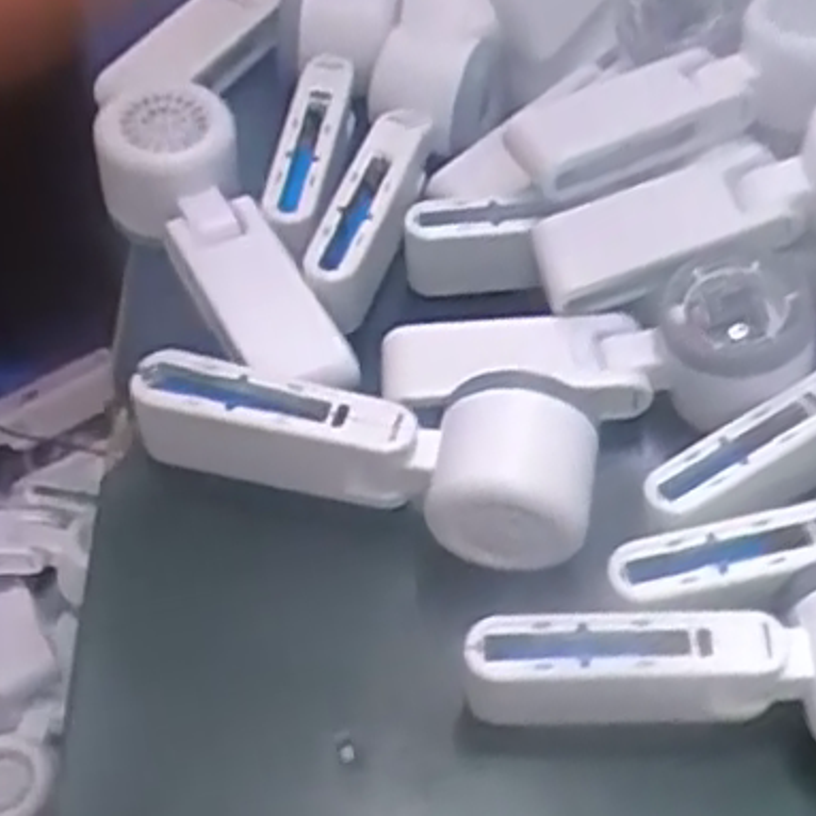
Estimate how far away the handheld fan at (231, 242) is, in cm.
50.8
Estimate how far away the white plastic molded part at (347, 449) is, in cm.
44.4
